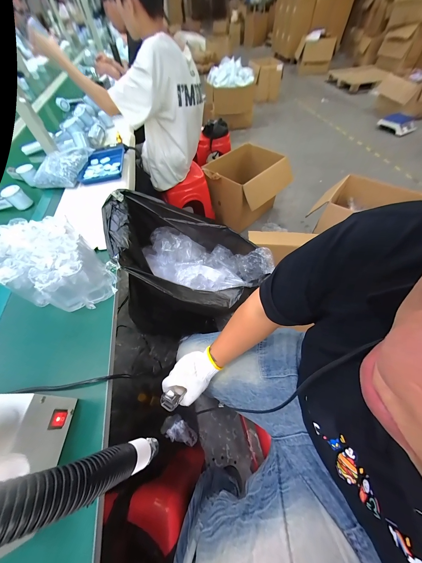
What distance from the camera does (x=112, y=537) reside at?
1.494 ft

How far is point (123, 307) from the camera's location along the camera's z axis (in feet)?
3.802

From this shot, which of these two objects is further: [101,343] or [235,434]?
[235,434]

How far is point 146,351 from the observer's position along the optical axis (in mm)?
1066

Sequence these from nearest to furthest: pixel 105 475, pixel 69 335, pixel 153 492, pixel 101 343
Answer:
pixel 105 475 < pixel 153 492 < pixel 69 335 < pixel 101 343

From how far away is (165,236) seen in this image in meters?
0.885

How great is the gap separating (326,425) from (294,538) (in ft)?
0.597

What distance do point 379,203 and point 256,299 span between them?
1400mm

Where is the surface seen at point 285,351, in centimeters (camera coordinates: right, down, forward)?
(18.2, 17.2, 48.3)

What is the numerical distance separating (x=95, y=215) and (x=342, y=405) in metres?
0.928

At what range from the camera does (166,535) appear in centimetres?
43.6

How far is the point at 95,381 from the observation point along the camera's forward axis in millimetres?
357

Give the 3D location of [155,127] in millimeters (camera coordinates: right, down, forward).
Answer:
(-276, -764, 978)

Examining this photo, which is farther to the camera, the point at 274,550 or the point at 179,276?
the point at 179,276

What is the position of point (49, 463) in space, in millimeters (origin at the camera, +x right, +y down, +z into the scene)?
(-229, 258, 279)

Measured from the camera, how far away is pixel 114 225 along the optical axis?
60.4 centimetres

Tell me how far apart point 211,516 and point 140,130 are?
1.400 metres

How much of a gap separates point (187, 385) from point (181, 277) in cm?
35.7

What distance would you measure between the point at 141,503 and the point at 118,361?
1.937ft

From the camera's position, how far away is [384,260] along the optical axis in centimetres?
17.5

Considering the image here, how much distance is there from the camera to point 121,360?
0.971m

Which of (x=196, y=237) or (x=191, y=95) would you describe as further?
(x=191, y=95)

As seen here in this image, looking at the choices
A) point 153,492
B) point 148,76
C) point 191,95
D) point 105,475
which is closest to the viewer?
point 105,475
